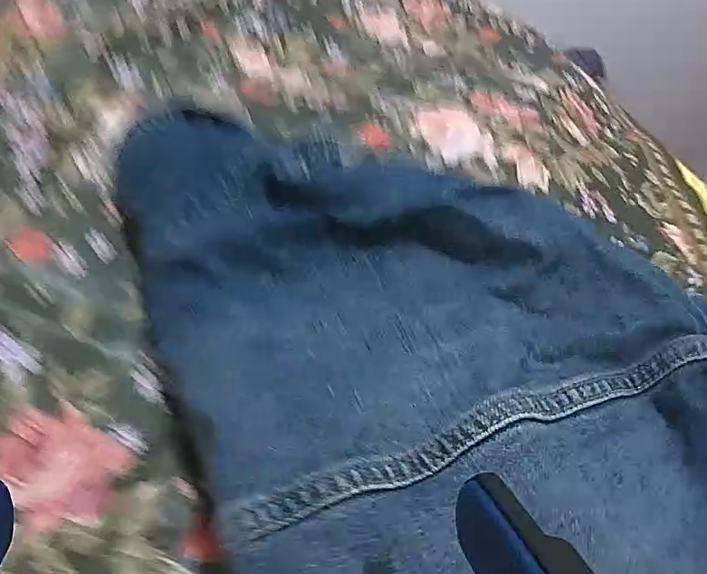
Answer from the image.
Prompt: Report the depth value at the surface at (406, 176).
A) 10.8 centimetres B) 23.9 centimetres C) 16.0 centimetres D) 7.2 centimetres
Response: B

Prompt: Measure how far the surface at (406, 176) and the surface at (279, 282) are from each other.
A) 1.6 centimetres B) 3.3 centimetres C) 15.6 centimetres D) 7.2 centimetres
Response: D

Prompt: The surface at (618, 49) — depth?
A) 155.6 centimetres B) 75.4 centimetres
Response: A

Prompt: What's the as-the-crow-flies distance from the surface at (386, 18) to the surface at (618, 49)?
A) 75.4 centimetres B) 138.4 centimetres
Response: B

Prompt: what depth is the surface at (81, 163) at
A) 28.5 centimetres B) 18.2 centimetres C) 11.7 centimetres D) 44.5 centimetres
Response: A

